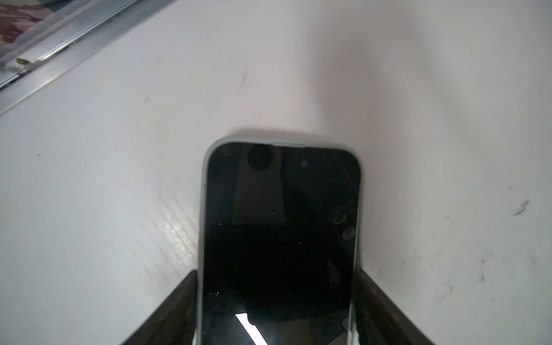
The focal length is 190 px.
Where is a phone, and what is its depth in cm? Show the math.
Location: (248, 292)
Edge pixels: (199, 240), (356, 248)
Size in pixels = √((356 - 199)² + (248 - 240)²) = 157 px
True size ≈ 6.8 cm
Depth = focal length · true size / size in pixels = 190 · 6.8 / 157 = 8.2 cm
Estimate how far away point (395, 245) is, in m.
0.096
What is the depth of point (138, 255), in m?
0.086
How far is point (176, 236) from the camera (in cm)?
8.7
